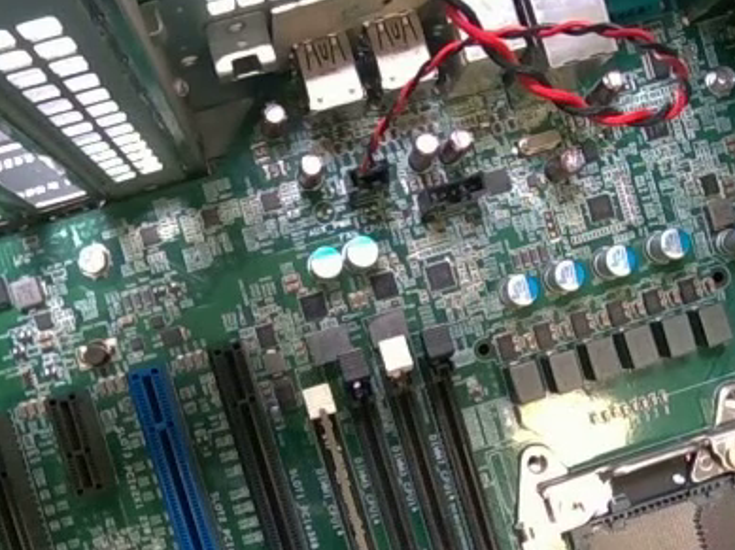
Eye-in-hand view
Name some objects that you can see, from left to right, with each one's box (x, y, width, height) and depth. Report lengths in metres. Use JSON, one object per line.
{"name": "cylindrical capacitor", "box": [308, 246, 36, 36], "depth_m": 0.183}
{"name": "cylindrical capacitor", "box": [342, 234, 38, 38], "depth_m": 0.183}
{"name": "cylindrical capacitor", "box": [408, 132, 32, 40], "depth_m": 0.181}
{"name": "cylindrical capacitor", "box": [438, 129, 36, 35], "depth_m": 0.181}
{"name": "cylindrical capacitor", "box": [542, 259, 46, 36], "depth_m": 0.186}
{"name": "cylindrical capacitor", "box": [591, 244, 46, 36], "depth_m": 0.187}
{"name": "cylindrical capacitor", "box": [644, 227, 48, 38], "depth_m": 0.189}

